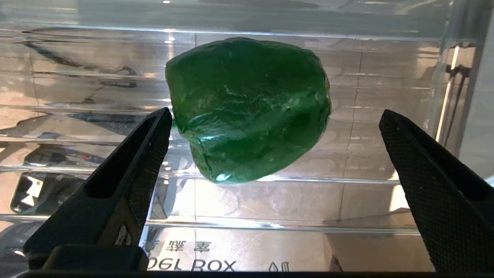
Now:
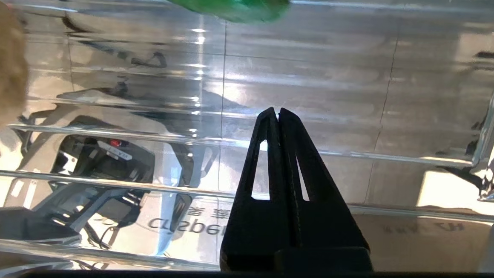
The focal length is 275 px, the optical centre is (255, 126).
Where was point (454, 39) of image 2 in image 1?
[408, 64]
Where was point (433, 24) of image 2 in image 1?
[386, 50]
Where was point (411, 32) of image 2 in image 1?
[365, 58]
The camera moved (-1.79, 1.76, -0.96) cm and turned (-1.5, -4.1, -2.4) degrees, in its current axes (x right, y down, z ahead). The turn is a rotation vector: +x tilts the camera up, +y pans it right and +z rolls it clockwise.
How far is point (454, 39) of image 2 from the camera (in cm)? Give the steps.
Match in image 1: (408, 64)
Lens distortion: small
With the camera's turn undone = (408, 64) rotated by (1.5, 4.1, 2.4) degrees = (439, 61)
Shift in y = 61 - 39 = 22 px
Pixels from centre = 61 - 126 = -65 px
Depth = (focal length · move down - pixels from centre · move ahead) / shift = (275 · 1.76 - (-65) · (-0.96)) / 22 = (484 - 62.4) / 22 = 421.6 / 22 = 19.2 cm
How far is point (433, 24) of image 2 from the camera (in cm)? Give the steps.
Match in image 1: (386, 50)
Lens distortion: small
With the camera's turn undone = (386, 50) rotated by (1.5, 4.1, 2.4) degrees = (416, 45)
Shift in y = 45 - 24 = 21 px
Pixels from centre = 45 - 126 = -81 px
Depth = (focal length · move down - pixels from centre · move ahead) / shift = (275 · 1.76 - (-81) · (-0.96)) / 21 = (484 - 77.76) / 21 = 406.24 / 21 = 19.3 cm
